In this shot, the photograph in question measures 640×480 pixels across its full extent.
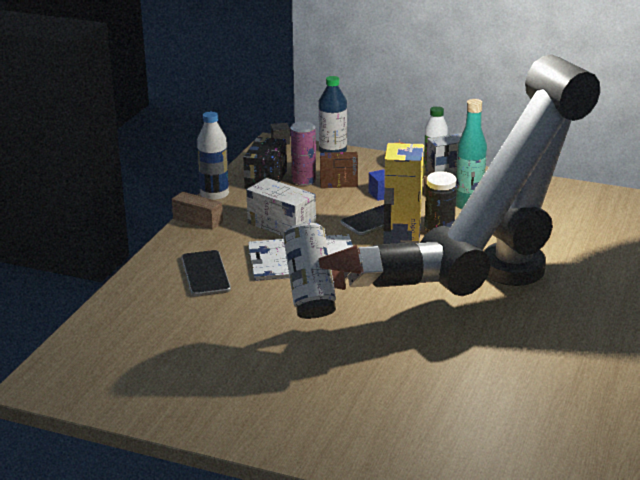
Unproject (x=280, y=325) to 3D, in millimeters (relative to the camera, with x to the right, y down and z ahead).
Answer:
(-70, 151, 2157)

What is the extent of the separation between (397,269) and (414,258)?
0.037 meters

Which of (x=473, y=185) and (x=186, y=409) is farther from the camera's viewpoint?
(x=473, y=185)

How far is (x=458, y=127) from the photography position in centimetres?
295.7

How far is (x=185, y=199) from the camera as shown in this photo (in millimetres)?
2489

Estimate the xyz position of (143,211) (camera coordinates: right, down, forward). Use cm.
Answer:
(-61.7, -10.0, 426.1)

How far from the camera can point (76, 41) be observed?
345.9 cm

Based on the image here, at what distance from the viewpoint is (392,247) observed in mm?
2099

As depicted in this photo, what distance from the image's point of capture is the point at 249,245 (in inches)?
94.25

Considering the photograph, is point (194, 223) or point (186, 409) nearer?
point (186, 409)

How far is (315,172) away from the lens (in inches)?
103.95

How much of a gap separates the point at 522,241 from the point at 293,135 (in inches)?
23.75

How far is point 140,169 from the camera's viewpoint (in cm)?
455.9

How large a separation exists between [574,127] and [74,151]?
1.541 meters

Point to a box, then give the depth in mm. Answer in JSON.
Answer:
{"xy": [279, 206], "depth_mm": 2417}

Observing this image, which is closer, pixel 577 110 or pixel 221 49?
pixel 577 110

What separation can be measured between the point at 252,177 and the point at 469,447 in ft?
3.137

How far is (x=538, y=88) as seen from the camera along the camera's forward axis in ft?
7.108
